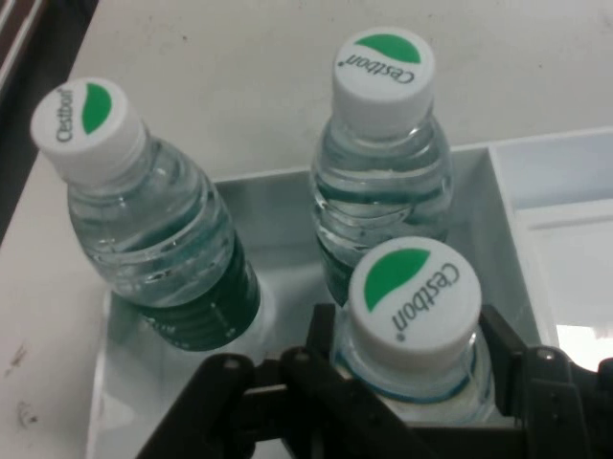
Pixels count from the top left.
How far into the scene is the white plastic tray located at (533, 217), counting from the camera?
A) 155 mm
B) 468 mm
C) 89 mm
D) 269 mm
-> D
